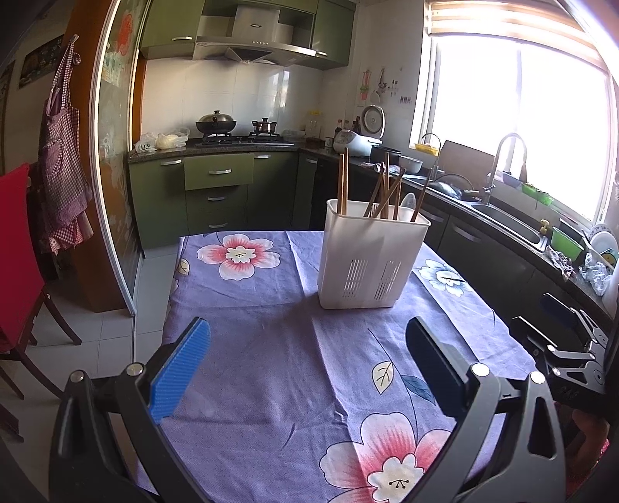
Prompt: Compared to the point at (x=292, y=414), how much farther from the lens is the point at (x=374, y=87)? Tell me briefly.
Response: Close to 134.3 cm.

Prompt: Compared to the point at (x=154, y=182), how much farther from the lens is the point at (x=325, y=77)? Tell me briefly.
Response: Close to 63.3 cm.

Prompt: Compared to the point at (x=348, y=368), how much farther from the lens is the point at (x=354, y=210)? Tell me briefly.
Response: Close to 6.5 cm.

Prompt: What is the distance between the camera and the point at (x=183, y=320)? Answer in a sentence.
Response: The depth is 30.0 cm.

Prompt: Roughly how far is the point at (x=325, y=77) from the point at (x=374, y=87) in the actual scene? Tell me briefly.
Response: 67.0 cm

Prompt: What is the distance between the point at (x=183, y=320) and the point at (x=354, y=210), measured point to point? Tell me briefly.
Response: Best guess: 29.5 cm.

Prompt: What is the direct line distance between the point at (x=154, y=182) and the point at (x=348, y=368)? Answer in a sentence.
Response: That's roughly 160.9 cm.

